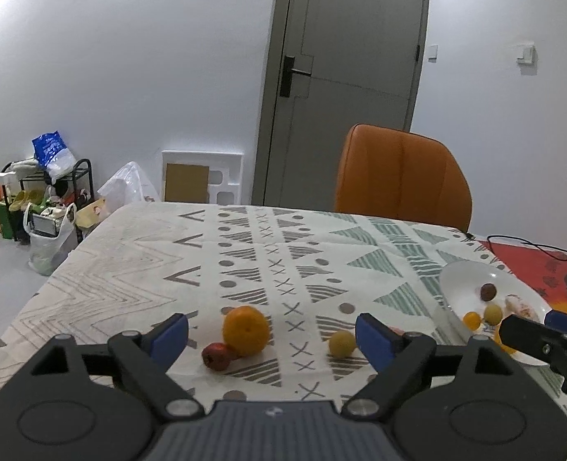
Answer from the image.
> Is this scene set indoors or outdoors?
Indoors, in a room
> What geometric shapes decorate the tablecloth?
Triangles in grey and green
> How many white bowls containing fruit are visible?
There is one white bowl containing fruit.
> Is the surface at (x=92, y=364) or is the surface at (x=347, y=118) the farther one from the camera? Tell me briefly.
the surface at (x=347, y=118)
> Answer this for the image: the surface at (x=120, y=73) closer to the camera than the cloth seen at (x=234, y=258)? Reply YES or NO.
NO
